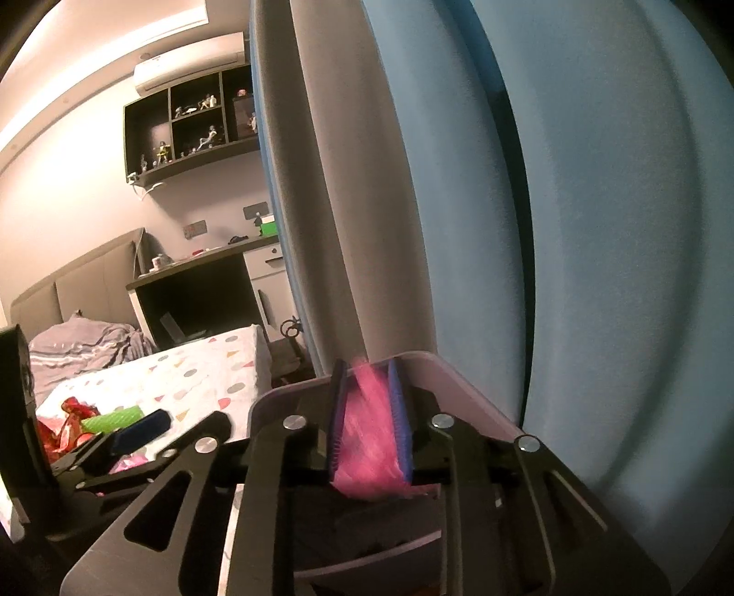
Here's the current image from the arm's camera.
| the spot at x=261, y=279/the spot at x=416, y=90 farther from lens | spot at x=261, y=279 |
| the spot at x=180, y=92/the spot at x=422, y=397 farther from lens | spot at x=180, y=92 |
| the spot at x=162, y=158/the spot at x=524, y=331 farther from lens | spot at x=162, y=158 |
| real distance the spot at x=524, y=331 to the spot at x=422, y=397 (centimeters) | 10 |
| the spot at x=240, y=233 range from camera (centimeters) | 173 |
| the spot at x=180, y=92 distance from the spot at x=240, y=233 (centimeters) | 109 |
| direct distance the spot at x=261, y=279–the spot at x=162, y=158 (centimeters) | 112 |
